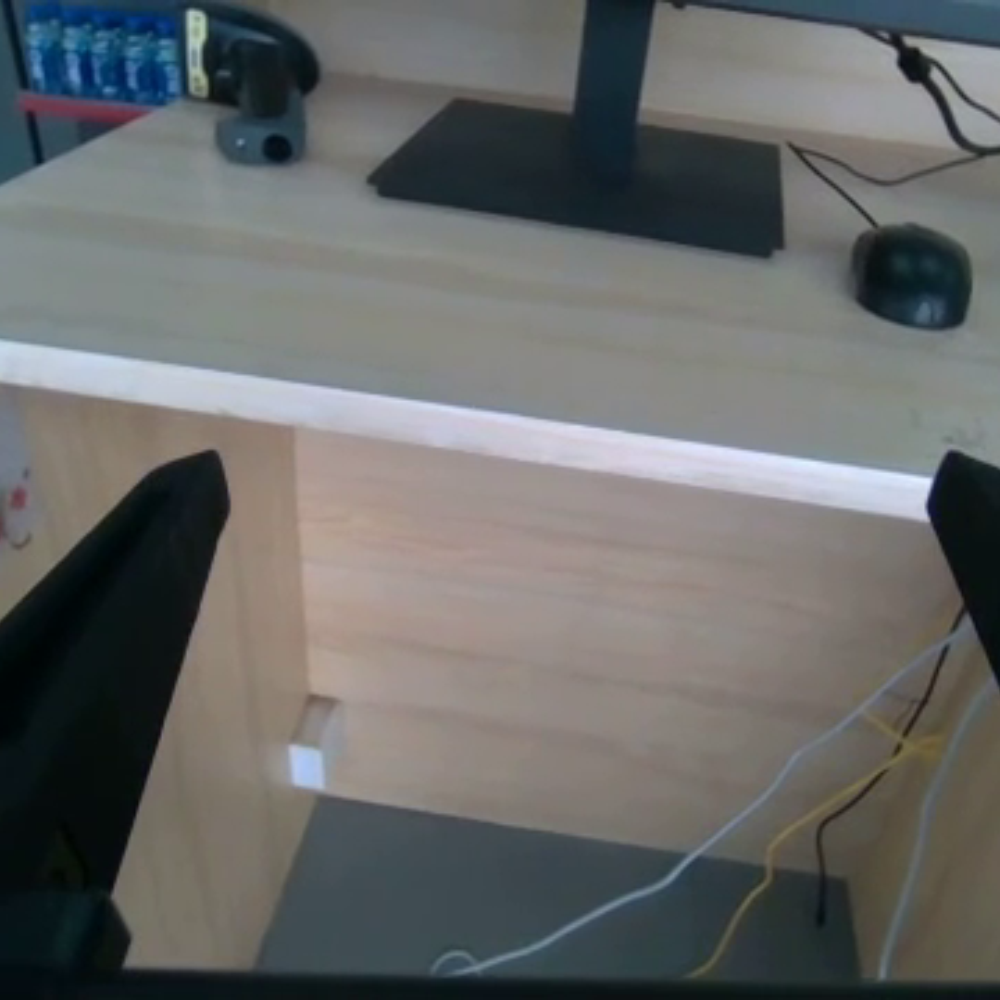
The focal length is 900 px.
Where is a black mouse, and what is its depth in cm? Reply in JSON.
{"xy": [912, 262], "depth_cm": 42.3}
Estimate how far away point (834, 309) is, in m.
0.428
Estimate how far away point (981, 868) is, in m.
0.861
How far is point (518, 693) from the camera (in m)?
1.054
